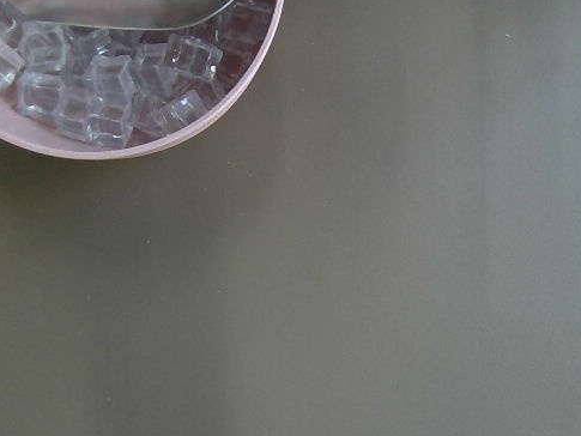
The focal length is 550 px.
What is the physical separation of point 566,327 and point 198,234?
0.850 ft

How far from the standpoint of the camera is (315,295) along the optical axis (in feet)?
1.224

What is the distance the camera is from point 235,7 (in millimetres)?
321

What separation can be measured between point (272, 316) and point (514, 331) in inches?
6.51

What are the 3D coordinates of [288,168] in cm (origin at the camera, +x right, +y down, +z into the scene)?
(-0.2, -3.4, 37.9)

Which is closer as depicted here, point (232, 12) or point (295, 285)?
point (232, 12)

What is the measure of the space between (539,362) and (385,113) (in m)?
0.201

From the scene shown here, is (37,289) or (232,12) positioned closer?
(232,12)

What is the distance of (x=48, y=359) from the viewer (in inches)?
14.54

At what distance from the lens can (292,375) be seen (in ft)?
1.210

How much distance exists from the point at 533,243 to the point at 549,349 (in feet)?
0.239

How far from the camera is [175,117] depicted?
0.326 meters

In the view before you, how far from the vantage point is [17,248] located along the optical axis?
37.5 cm

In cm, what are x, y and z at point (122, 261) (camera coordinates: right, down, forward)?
(-11.3, 3.0, 37.5)

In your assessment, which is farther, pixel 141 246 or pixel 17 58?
pixel 141 246

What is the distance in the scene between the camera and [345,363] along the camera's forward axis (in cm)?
36.9

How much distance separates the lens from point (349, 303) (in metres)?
0.373

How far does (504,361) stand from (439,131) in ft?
0.537

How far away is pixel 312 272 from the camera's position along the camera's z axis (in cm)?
37.4

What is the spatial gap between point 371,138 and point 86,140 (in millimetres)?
183

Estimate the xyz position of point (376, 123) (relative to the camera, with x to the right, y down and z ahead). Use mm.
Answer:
(59, -64, 382)
